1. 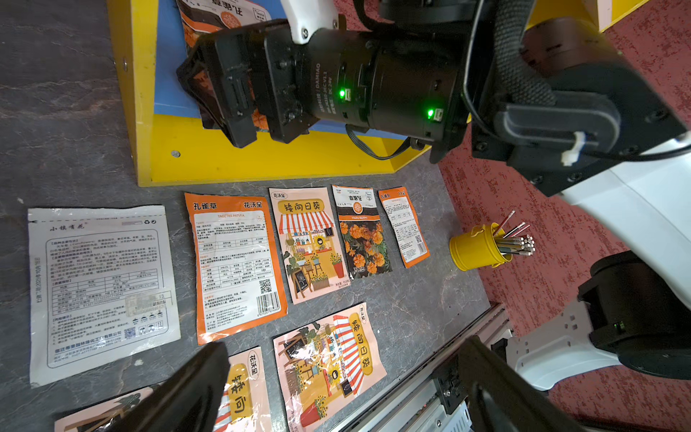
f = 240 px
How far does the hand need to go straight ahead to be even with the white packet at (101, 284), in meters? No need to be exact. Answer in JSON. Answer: {"value_m": 0.12}
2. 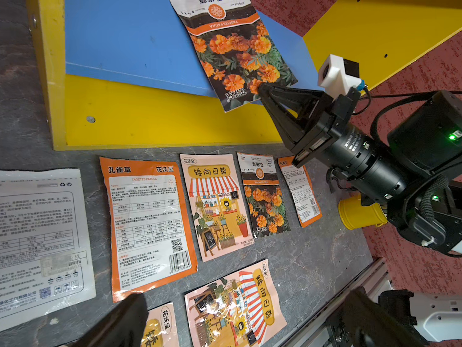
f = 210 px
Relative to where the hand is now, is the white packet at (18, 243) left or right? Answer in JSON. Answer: {"value": "left"}
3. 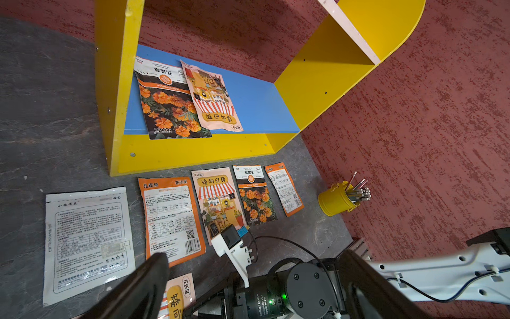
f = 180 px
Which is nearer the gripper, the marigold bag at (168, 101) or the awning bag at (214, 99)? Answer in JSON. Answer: {"value": "marigold bag"}
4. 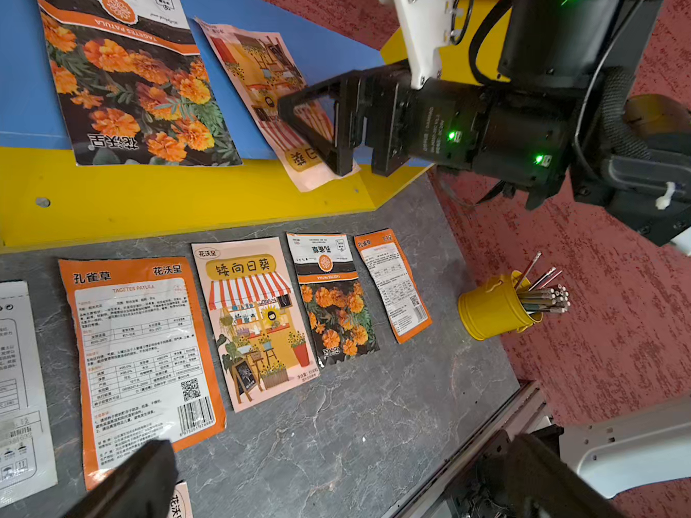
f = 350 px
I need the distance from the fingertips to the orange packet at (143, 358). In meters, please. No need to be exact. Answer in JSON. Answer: {"value_m": 0.28}
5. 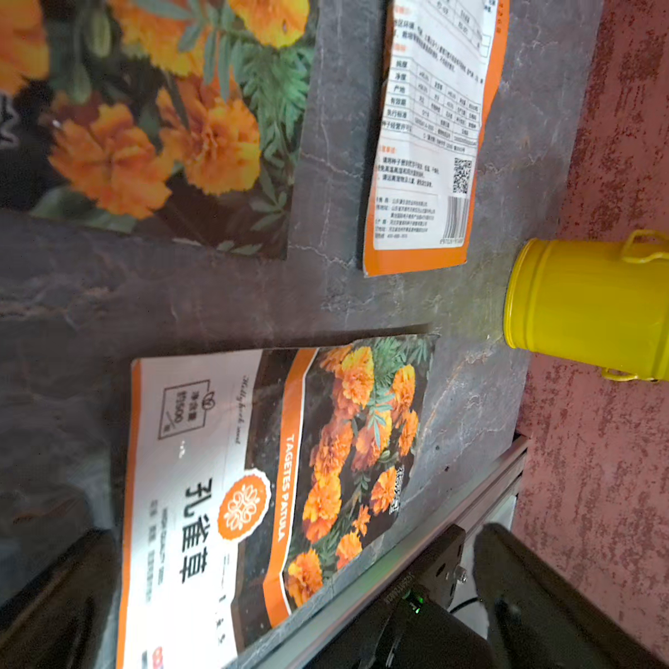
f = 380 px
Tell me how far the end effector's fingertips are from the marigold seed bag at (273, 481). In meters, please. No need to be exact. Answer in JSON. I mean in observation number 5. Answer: {"value_m": 0.05}
